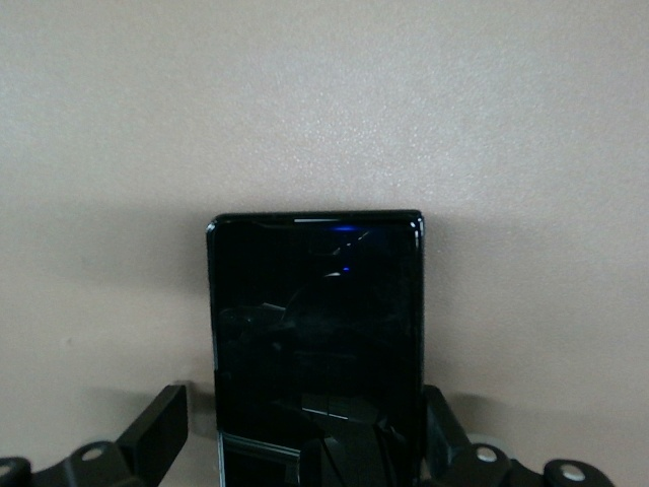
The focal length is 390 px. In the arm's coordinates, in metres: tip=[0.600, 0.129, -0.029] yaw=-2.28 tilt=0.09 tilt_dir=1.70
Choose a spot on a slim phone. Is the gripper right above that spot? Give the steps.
Slim phone: pixel (316, 293)
Spot straight below the gripper: (303, 396)
Error right in the picture: about 0.010 m
Error up in the picture: about 0.053 m
Picture right, in the arm's axes = (cos(yaw), sin(yaw)) = (cos(-2.28), sin(-2.28)) = (-0.651, -0.759)
Picture up, in the arm's axes = (-sin(yaw), cos(yaw)) = (0.759, -0.651)
Move = error right * picture right + error up * picture up = 0.010 * (-0.651, -0.759) + 0.053 * (0.759, -0.651) = (0.034, -0.042) m
New position = tip + move = (0.600, 0.129) + (0.034, -0.042) = (0.634, 0.087) m
Distance to move = sqrt(0.034^2 + (-0.042)^2) = 0.054 m
Lined up (within 0.02 m)? 0.054 >= 0.02, so no
